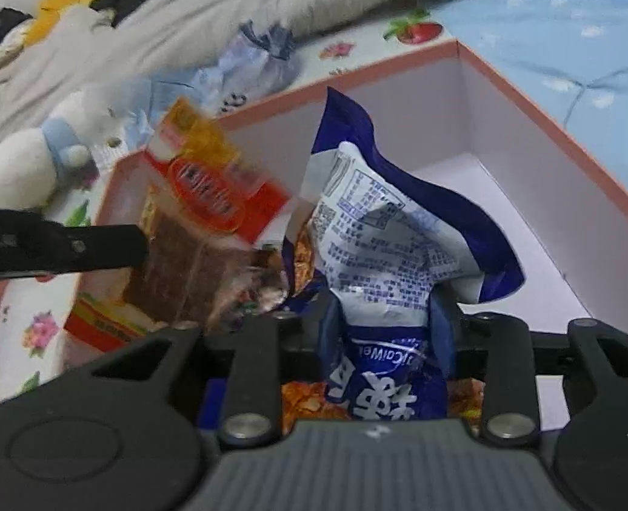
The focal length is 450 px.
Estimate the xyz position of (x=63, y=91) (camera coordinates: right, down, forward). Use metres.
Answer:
(-0.423, -0.246, 0.623)

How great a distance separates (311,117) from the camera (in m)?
0.345

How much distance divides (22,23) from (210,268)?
2120mm

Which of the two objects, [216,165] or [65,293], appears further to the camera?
[65,293]

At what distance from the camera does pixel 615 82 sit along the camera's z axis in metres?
0.383

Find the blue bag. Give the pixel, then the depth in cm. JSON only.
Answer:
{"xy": [392, 238], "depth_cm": 13.0}

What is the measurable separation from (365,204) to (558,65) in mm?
443

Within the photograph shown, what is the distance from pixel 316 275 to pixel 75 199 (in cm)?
53.1

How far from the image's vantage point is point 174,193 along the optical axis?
224mm

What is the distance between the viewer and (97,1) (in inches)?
39.99

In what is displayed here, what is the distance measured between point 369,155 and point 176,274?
4.97 inches

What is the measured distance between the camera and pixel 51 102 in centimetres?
62.7

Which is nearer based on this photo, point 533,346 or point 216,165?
point 533,346

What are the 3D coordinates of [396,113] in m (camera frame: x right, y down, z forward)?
(0.066, -0.116, 0.352)

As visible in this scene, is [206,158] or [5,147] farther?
[5,147]

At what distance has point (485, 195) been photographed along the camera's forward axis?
0.349 meters

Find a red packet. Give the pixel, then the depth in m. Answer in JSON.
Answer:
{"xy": [204, 232], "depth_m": 0.234}

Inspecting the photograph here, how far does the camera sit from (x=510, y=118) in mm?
270

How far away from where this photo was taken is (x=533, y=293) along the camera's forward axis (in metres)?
0.281
